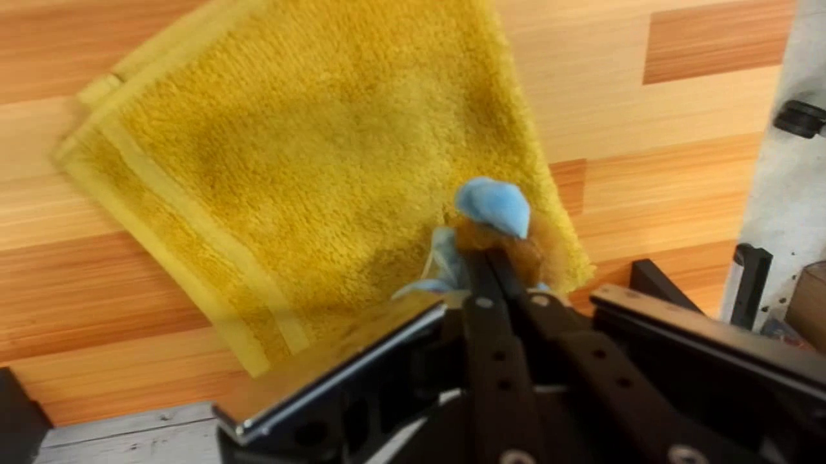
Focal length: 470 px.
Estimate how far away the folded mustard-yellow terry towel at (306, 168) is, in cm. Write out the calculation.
Actual size: about 18.0 cm
Opposite edges: (116, 220), (528, 109)
Apparent size = sqrt((528 - 116)^2 + (220 - 109)^2) = 427 px
Distance = focal length * actual size / apparent size = 470 * 18.0 / 427 = 19.8 cm
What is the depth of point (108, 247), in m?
0.215
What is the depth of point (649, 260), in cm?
25.6
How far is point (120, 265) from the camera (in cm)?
22.1
